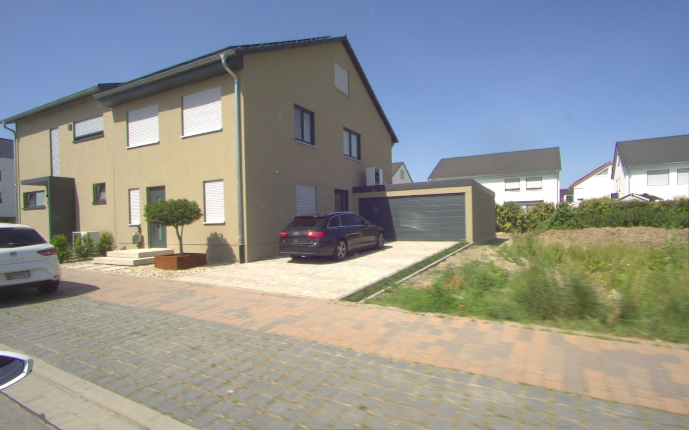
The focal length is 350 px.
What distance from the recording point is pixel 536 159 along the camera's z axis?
41.2 meters

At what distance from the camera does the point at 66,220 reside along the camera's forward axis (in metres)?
15.1

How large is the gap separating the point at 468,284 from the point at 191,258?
297 inches

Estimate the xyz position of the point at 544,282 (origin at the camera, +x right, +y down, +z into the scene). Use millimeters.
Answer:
(3184, 936, 5633)

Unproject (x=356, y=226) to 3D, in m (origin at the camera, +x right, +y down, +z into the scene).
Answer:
(0.37, 0.16, 11.59)

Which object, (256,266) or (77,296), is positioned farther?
(256,266)

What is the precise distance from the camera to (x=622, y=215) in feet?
78.0

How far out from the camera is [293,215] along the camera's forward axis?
42.3 ft

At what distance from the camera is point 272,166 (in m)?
11.9

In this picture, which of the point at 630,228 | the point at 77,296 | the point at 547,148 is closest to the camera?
the point at 77,296

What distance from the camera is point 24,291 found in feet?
24.6

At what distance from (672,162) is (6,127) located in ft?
160

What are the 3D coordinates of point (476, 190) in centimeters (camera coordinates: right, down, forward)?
(569, -128, 1531)

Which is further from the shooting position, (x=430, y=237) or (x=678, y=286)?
(x=430, y=237)

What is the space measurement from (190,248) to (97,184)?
20.8ft

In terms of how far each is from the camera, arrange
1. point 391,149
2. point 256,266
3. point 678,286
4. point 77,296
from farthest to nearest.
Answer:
point 391,149
point 256,266
point 77,296
point 678,286

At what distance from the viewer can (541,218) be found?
27.3 metres

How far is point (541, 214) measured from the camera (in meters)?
27.3

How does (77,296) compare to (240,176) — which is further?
(240,176)

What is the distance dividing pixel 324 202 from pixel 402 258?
5.15m

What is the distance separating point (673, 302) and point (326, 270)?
6692 mm

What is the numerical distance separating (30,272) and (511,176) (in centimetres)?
4125

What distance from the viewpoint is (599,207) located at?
83.1 ft
